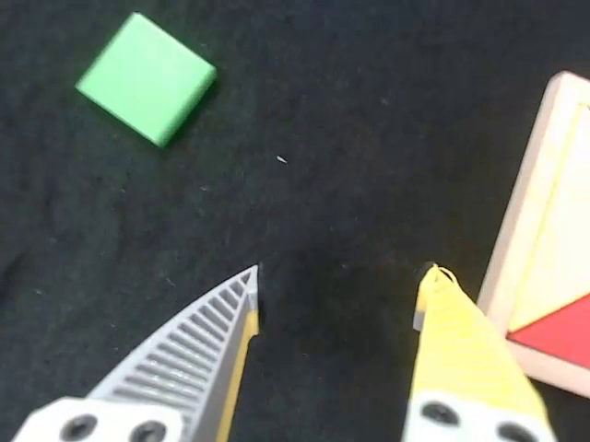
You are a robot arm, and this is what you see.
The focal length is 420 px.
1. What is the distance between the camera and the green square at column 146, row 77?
155 millimetres
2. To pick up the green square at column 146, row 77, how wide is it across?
38 millimetres
